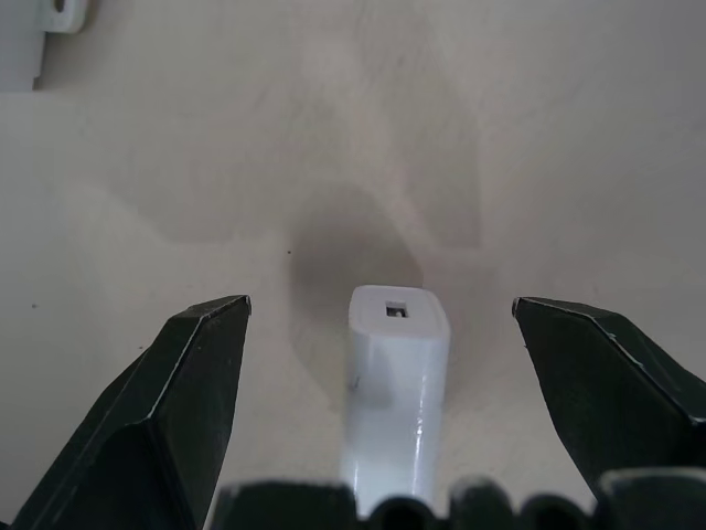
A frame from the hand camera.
Question: Is the white charger seen at <395, 388> less than 0.17 m away from where the picture was taken?
(a) Yes
(b) No
Answer: a

Question: From where this photo was taken, how far away is point <521, 328>?
(a) 0.20 m
(b) 0.40 m
(c) 0.10 m
Answer: c

Question: I want to know how far point <684, 380> is from the camera.
(a) 0.04 m
(b) 0.06 m
Answer: b

Question: If you measured from the camera, would point <268, 257> or point <632, 381> be closer?
(a) point <632, 381>
(b) point <268, 257>
Answer: a

Question: Estimate the distance from the camera to point <325, 250>.
(a) 0.06 m
(b) 0.12 m
Answer: b

Question: does point <479, 218> exceed 0.2 m in distance from the camera
(a) Yes
(b) No
Answer: b

Question: If I drew a straight line from the white charger seen at <395, 388> to point <684, 380>, how long would it be?
(a) 0.05 m
(b) 0.02 m
(c) 0.03 m
(d) 0.08 m
Answer: a

Question: What's the spatial distance between point <195, 125> and point <479, 218>?
(a) 0.13 m
(b) 0.20 m
(c) 0.05 m
(d) 0.08 m
Answer: d

